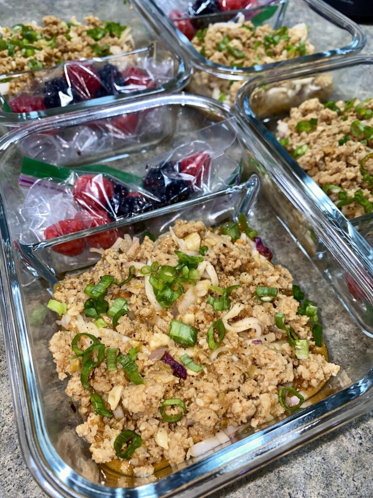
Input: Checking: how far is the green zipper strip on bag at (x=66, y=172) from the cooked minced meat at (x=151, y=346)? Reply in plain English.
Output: As the crow flies, the green zipper strip on bag at (x=66, y=172) to the cooked minced meat at (x=151, y=346) is 13.4cm.
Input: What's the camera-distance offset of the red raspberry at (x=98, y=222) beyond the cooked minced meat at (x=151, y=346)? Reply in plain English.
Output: The range offset of the red raspberry at (x=98, y=222) beyond the cooked minced meat at (x=151, y=346) is 5.9cm.
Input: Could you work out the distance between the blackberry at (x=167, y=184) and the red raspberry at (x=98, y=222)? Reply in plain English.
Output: Measured point to point, the blackberry at (x=167, y=184) and the red raspberry at (x=98, y=222) are 4.7cm apart.
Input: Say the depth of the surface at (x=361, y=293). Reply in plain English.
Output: The estimated depth of the surface at (x=361, y=293) from the camera is 30.8cm.
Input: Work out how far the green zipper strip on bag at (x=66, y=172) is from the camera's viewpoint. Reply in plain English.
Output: Measured from the camera, the green zipper strip on bag at (x=66, y=172) is 36.8cm away.
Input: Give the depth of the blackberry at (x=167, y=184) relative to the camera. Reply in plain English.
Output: From the viewpoint of this photo, the blackberry at (x=167, y=184) is 35.9cm away.
